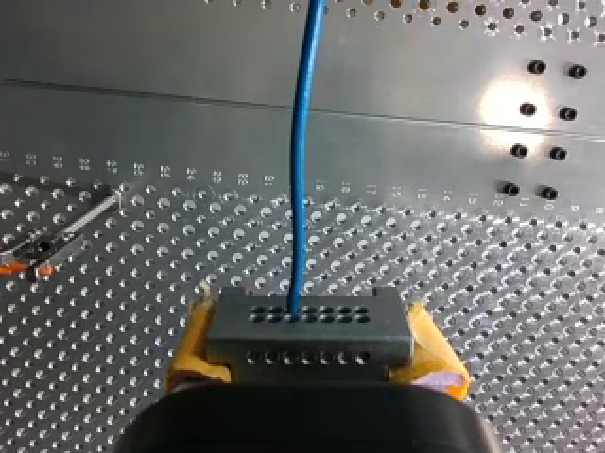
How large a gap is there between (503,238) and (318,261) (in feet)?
0.487

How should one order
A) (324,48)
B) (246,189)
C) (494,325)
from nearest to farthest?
(324,48)
(246,189)
(494,325)

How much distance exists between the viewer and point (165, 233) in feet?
1.476

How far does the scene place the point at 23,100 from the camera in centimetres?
42.1

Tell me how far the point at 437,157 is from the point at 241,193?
153mm

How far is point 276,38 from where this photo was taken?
41.1 centimetres

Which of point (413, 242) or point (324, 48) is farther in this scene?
point (413, 242)

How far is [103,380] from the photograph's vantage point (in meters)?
0.486

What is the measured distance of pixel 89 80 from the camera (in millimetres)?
417

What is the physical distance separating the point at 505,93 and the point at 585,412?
29.1cm

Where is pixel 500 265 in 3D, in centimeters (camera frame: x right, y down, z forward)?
(16.0, 3.1, 46.1)

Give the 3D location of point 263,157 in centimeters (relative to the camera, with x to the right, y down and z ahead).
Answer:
(-3.0, -5.3, 43.5)

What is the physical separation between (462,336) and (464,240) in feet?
0.280

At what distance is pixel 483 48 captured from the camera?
1.358 ft

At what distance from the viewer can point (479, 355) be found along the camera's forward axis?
1.589ft

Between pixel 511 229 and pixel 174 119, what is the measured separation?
27.4 cm

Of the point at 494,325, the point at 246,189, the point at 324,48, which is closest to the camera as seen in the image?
the point at 324,48

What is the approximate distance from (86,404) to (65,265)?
12.9 centimetres

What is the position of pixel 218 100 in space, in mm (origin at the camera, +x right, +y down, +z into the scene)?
(-62, -93, 425)

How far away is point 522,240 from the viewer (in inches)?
17.91

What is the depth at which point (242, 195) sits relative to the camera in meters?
0.443

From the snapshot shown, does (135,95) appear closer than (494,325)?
Yes
